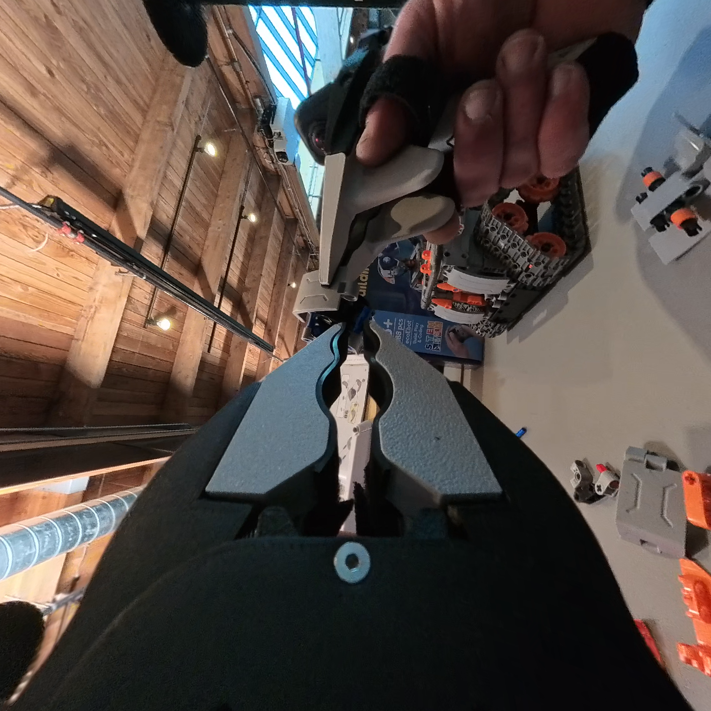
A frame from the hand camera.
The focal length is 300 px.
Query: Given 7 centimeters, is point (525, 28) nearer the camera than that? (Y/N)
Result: N.
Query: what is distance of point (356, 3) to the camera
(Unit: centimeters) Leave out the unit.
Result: 111.1
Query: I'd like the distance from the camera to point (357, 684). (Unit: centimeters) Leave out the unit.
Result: 3.8
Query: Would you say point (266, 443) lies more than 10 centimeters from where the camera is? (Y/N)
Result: N.
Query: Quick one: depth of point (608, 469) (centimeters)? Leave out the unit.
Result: 19.2
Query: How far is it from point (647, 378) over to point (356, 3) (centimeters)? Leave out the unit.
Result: 163.0
